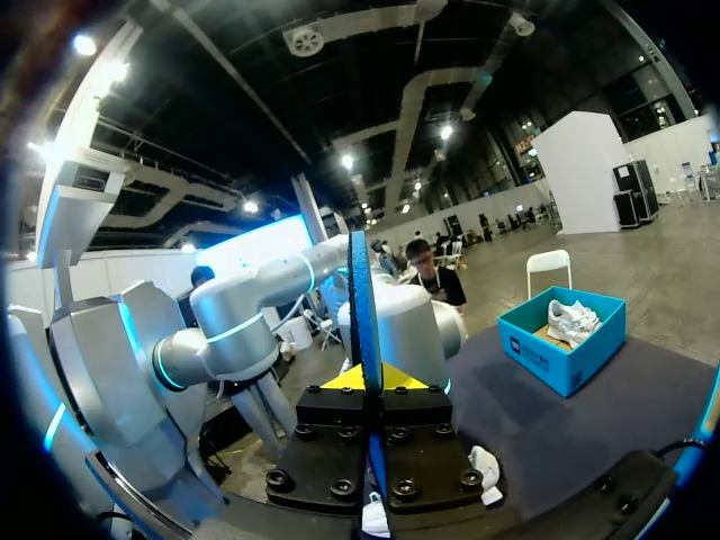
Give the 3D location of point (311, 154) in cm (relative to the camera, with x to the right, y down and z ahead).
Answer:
(-171.3, -323.8, 553.5)

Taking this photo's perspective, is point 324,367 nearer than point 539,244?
Yes

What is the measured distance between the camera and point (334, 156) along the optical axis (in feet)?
19.591

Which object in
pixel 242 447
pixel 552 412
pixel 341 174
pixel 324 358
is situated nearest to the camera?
pixel 552 412

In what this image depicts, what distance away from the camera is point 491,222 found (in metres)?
6.956

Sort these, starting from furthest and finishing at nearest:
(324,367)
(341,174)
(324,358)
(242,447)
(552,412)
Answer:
(341,174) → (324,358) → (324,367) → (242,447) → (552,412)

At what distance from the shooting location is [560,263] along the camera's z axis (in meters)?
1.539

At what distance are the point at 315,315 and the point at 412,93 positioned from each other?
5489 millimetres

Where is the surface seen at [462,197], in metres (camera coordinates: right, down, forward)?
(2.878, -2.612, 7.139)

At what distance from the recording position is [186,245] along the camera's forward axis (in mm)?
4637

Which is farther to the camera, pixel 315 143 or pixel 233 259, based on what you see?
pixel 315 143

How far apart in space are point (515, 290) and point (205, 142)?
6320 mm

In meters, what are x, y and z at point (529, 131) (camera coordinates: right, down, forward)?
(4.594, -4.354, 4.966)

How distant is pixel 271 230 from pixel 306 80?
3.671m

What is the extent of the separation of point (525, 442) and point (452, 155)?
8213mm

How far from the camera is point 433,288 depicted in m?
1.828

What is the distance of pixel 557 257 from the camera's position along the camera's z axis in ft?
5.105

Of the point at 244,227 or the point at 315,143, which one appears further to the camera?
the point at 244,227

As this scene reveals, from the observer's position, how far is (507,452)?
0.349m

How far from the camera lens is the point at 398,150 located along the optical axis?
20.900 ft

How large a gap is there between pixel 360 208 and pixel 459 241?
3.118 meters

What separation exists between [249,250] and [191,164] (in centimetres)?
405.0

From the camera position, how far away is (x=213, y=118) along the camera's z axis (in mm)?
2884
